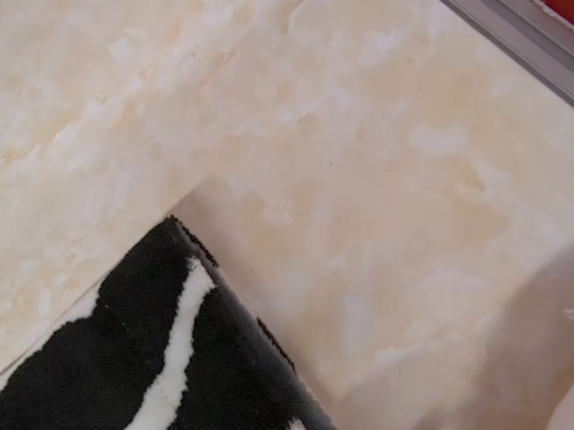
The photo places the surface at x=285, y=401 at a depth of 19.3 cm.
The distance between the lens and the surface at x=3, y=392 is 21.4 cm.
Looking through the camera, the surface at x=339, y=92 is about 27.1 cm away.
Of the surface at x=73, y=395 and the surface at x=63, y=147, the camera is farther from the surface at x=63, y=147.
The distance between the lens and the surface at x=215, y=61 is 29.5 cm.
